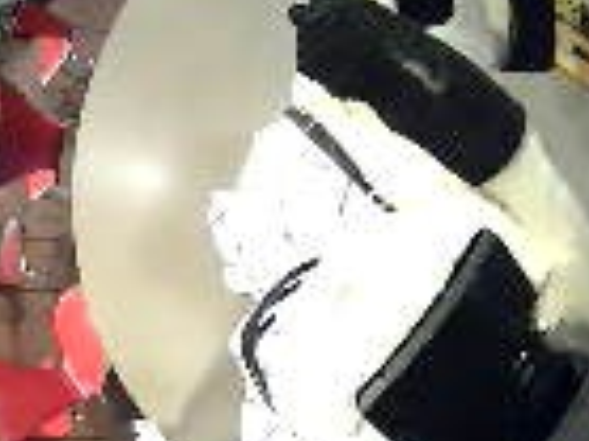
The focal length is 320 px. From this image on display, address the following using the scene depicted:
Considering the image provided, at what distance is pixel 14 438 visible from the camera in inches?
21.47

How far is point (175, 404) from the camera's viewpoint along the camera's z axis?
1.110 feet

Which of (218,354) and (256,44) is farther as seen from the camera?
(256,44)

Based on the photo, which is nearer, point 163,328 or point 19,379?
point 163,328

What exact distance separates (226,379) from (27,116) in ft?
4.832

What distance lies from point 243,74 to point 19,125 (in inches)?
49.86

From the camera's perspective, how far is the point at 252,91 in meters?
0.394

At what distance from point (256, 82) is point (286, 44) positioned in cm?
5.8

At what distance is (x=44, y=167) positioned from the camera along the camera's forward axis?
120.3cm

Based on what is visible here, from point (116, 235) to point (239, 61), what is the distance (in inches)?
12.26

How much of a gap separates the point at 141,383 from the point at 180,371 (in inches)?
3.26

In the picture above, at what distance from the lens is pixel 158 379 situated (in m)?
0.359

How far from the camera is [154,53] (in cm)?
51.1

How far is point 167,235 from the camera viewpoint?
40.8 centimetres

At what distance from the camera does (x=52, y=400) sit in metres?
0.810

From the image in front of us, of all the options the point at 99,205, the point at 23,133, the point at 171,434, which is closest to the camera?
the point at 171,434

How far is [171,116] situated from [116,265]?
0.791 feet

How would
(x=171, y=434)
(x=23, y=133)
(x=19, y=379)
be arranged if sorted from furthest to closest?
(x=23, y=133)
(x=19, y=379)
(x=171, y=434)

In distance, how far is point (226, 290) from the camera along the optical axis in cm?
34.7

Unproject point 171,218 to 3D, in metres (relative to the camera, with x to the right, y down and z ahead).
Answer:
(-0.156, -0.008, 0.410)

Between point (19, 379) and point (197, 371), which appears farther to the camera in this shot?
point (19, 379)

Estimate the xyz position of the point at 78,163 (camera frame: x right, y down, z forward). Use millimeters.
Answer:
(-417, -144, 574)

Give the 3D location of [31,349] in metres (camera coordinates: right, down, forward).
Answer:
(-2.118, 0.978, 1.895)
